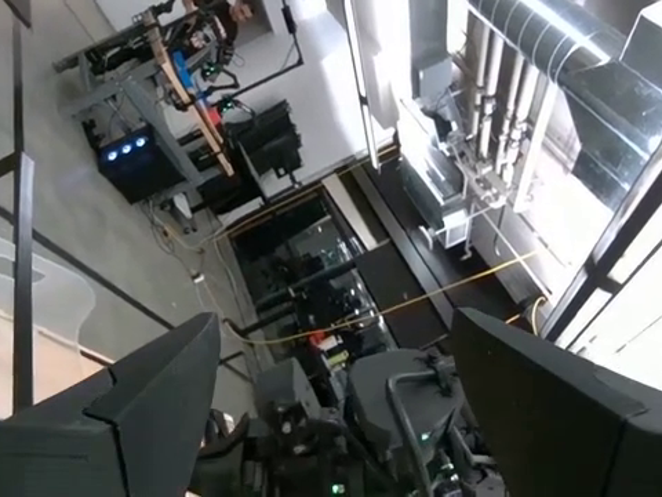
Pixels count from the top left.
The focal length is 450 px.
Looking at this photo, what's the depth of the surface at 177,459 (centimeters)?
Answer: Approx. 7.7 cm.
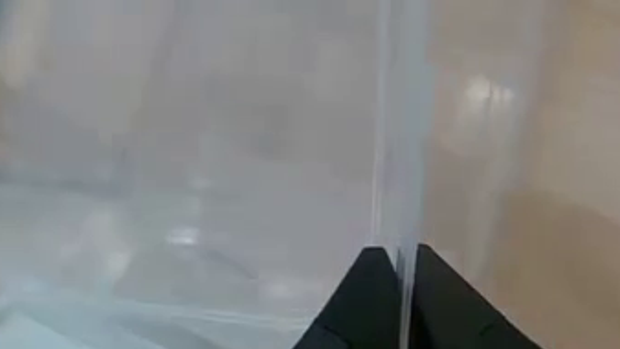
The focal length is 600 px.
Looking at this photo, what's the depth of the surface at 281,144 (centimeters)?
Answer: Approx. 25.9 cm.
